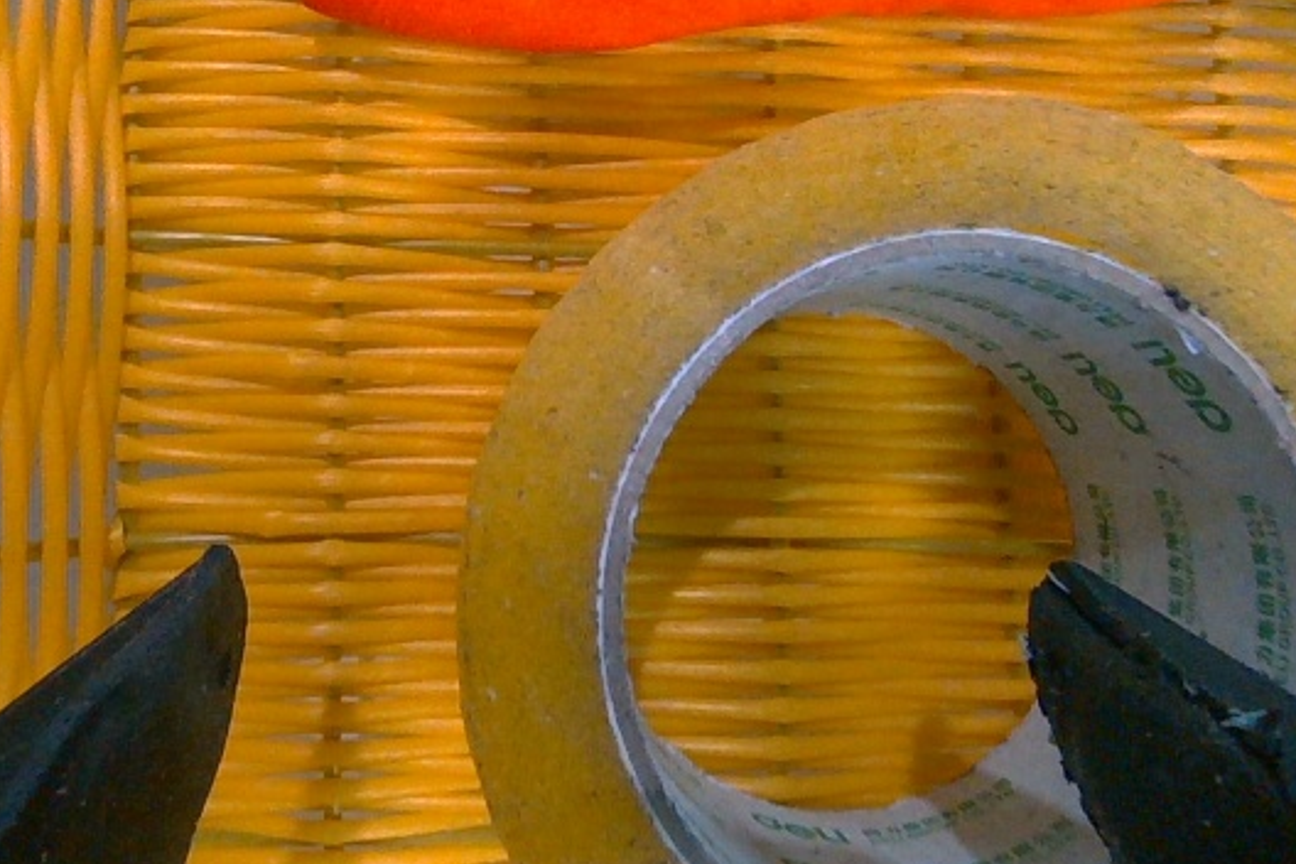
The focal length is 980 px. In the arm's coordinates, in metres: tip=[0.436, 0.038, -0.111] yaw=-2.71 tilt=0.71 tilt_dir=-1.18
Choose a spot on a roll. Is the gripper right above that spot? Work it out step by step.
Roll: pixel (565, 519)
Spot straight below the gripper: (624, 590)
Error right in the image ≈ -0.007 m
Error up in the image ≈ 0.007 m
Image right, in the arm's axes = (cos(yaw), sin(yaw)) = (cos(-2.71), sin(-2.71)) = (-0.908, -0.418)
Image up, in the arm's axes = (-sin(yaw), cos(yaw)) = (0.418, -0.908)
Move = error right × image right + error up × image up = -0.007 × (-0.908, -0.418) + 0.007 × (0.418, -0.908) = (0.009, -0.003) m
New position = tip + move = (0.436, 0.038) + (0.009, -0.003) = (0.445, 0.035) m
Distance to move = √(0.009² + (-0.003)²) = 0.009 m
Lined up (within 0.02 m)? 0.009 < 0.02, so yes
